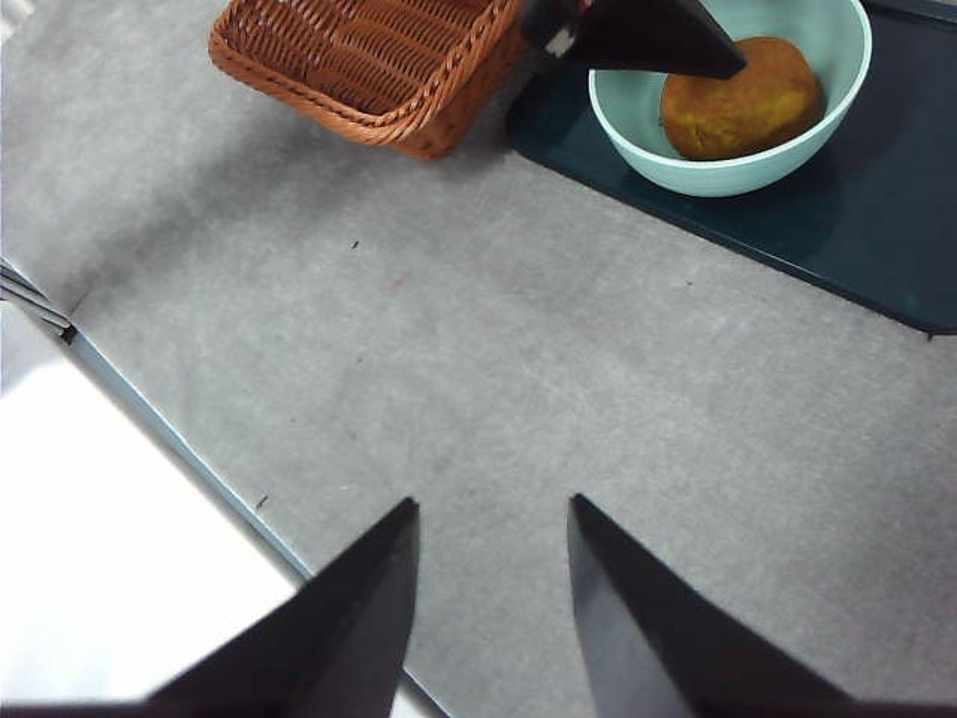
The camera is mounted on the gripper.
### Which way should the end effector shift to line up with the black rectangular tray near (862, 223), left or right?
right

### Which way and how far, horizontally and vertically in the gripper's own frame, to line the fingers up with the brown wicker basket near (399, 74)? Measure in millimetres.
left by 59, up by 84

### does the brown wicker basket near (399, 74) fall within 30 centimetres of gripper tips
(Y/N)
N

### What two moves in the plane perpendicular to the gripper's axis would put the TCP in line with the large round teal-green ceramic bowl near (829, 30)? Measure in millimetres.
right by 155, up by 99

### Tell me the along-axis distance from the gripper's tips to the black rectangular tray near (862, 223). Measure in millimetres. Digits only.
210

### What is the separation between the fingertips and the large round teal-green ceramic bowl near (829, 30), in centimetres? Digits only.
30.1

